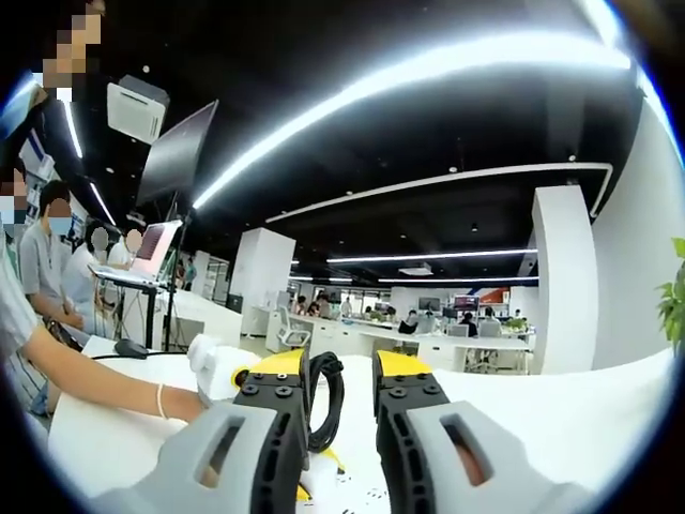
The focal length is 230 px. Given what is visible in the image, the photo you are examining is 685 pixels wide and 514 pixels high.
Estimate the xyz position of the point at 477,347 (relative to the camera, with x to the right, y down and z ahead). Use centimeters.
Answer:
(139.8, 95.5, 187.1)

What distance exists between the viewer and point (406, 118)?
1957mm

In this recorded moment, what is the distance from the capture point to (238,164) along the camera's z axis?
2705 mm

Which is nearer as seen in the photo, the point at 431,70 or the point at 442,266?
the point at 431,70

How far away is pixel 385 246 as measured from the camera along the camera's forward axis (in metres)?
5.016

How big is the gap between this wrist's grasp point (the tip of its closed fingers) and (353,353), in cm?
280.5

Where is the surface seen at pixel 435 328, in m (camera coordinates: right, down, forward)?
(1.394, 1.101, 3.048)

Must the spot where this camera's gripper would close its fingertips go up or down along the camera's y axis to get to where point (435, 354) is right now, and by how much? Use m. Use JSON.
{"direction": "down", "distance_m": 0.976}

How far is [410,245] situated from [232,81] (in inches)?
172.68

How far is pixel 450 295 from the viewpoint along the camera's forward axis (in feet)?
15.726

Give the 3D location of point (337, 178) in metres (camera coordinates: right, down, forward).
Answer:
(-0.060, -1.114, 3.168)

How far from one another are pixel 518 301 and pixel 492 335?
1589mm

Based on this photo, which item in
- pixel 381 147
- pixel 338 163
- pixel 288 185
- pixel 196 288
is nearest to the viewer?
pixel 381 147

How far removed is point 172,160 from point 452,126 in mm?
2383

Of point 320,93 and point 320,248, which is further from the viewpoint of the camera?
point 320,248

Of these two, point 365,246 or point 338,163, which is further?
point 365,246

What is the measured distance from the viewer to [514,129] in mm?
1529

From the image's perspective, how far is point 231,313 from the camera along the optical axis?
2.016m

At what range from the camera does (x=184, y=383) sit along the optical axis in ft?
1.099

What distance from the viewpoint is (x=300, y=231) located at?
5.047m

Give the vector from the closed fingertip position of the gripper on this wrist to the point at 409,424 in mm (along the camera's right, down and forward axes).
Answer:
(9, -4, -76)

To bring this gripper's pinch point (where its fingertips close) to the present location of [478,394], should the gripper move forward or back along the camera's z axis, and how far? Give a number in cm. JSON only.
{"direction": "forward", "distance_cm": 36.4}

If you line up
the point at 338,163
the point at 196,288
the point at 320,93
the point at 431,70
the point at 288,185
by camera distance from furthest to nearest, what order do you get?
the point at 196,288, the point at 288,185, the point at 338,163, the point at 320,93, the point at 431,70

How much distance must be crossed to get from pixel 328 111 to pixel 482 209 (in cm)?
261.4

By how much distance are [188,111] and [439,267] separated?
5.699 m

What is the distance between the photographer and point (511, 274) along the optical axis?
431.9 centimetres

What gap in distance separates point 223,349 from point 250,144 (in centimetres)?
310.8
